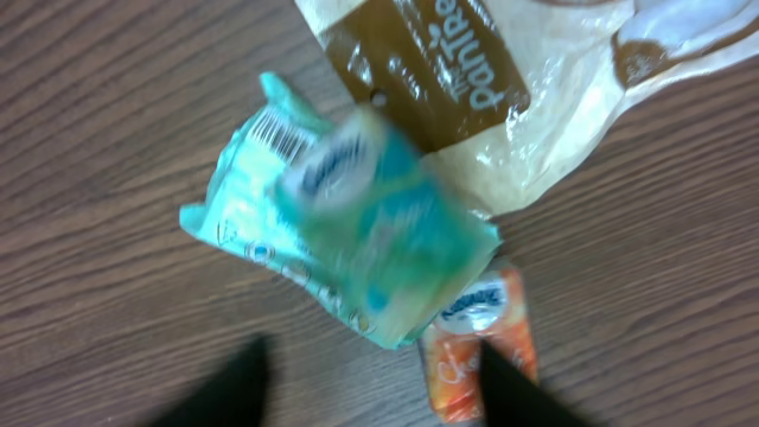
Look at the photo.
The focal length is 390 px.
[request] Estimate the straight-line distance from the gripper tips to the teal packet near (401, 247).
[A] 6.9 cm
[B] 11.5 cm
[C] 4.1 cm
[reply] [C]
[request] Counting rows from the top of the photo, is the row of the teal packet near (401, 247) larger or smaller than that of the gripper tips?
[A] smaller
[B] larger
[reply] [A]
